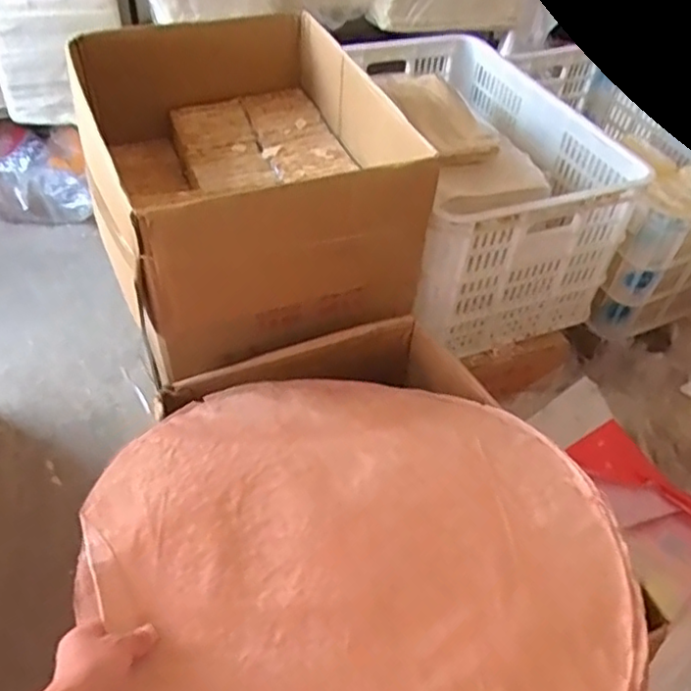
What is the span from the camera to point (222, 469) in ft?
2.32

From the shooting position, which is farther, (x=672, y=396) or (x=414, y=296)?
(x=672, y=396)

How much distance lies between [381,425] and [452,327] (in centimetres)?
40.6

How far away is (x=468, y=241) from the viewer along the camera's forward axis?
1.01 meters

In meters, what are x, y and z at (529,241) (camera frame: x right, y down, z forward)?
(0.302, -0.170, 1.076)

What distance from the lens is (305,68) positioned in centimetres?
125.4

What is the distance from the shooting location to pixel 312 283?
3.104 feet

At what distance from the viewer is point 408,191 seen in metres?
0.89

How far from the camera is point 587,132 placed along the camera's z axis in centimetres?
125.8

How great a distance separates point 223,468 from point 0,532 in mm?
939

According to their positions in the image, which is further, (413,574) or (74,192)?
(74,192)

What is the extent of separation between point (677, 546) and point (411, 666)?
0.79m

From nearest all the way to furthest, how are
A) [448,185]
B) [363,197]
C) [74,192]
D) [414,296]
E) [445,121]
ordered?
[363,197], [414,296], [448,185], [445,121], [74,192]

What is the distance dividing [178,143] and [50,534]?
857 millimetres

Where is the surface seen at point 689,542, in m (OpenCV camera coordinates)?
(0.607, 0.347, 1.158)

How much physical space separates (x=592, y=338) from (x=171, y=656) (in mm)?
1082

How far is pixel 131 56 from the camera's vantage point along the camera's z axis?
1106 mm

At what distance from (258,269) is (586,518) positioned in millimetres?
508

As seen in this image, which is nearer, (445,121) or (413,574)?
(413,574)

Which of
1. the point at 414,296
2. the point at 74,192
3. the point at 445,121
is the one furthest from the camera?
the point at 74,192

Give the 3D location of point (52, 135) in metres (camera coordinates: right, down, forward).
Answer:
(-0.841, -0.602, 1.891)

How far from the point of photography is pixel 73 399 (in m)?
1.57

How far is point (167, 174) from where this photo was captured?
1.13m
